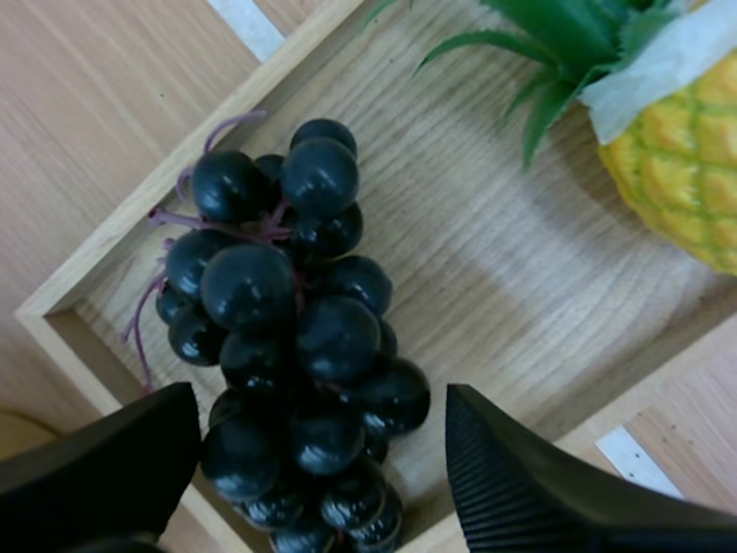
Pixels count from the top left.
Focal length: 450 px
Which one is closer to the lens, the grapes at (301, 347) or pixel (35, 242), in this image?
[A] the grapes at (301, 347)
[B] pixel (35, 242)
A
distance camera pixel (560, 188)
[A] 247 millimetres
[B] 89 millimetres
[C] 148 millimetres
C
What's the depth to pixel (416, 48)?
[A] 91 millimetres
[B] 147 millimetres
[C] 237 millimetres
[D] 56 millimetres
B
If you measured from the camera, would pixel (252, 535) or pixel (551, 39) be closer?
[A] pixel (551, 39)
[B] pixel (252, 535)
A
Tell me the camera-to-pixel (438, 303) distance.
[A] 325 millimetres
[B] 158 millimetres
B
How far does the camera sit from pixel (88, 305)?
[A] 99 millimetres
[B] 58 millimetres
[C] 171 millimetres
C
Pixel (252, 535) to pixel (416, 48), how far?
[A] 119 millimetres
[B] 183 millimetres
B
